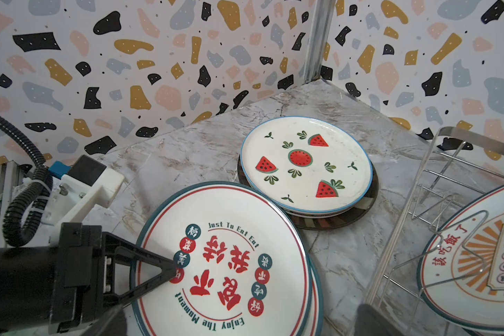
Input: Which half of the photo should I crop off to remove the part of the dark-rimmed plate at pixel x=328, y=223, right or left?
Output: Right.
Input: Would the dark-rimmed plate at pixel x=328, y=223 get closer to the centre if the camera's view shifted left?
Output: No.
